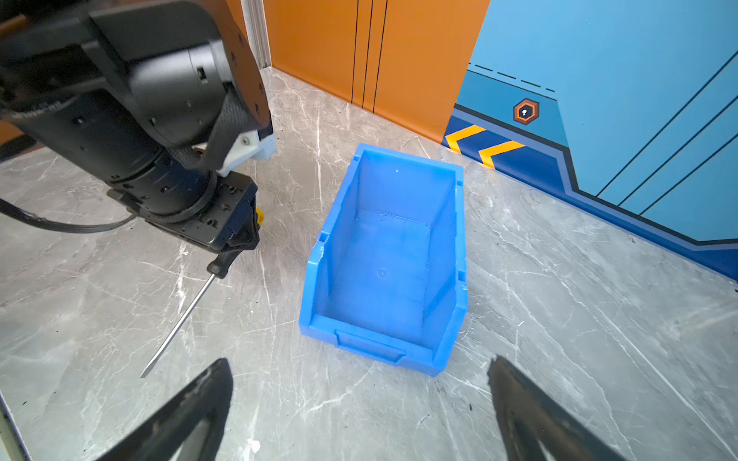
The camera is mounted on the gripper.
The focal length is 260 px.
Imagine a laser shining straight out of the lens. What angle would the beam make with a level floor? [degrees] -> 50
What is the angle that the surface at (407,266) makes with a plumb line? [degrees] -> 87
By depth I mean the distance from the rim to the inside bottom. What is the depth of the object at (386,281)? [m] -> 0.109
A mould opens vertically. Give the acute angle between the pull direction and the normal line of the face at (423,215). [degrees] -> 84
